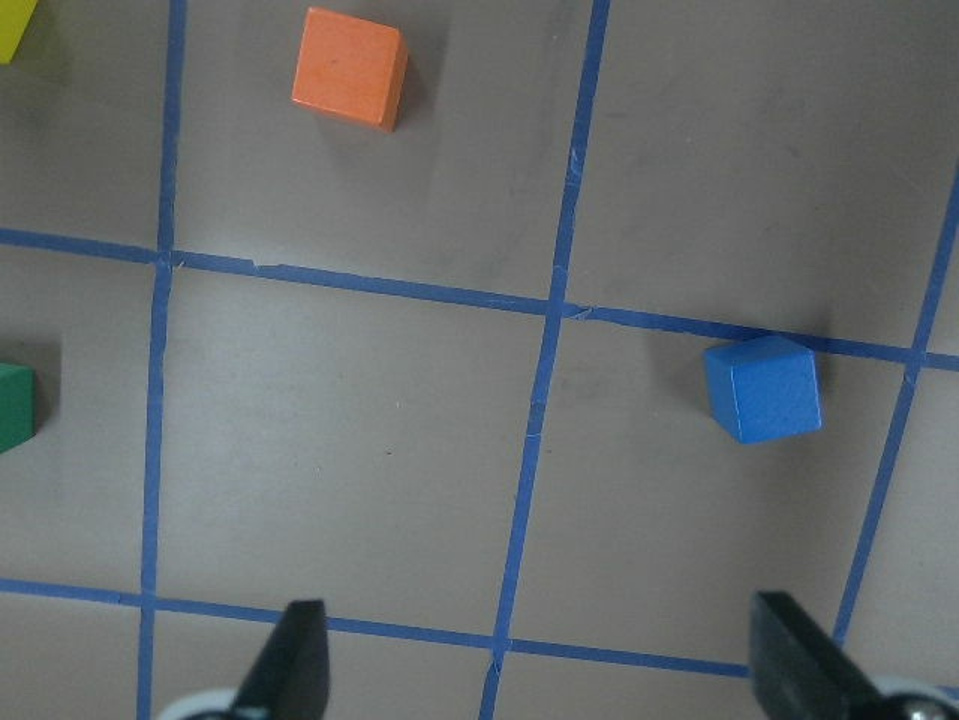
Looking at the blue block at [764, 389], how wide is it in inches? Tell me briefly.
My estimate is 2.4 inches.
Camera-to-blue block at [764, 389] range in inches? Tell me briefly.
I'd say 15.8 inches.
